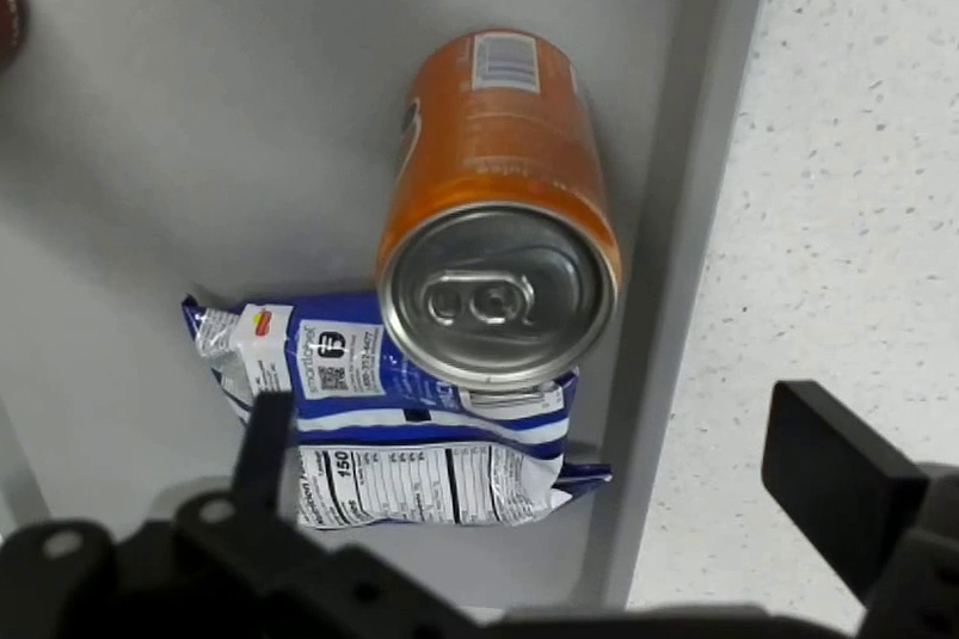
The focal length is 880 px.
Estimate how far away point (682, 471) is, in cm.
35.9
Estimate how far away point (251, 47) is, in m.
0.272
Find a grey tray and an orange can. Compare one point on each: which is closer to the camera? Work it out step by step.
Grey tray: at (172, 151), depth ≈ 29.9 cm
Orange can: at (500, 252), depth ≈ 18.4 cm
Comparison: 18.4 < 29.9
Answer: orange can
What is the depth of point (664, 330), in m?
0.312
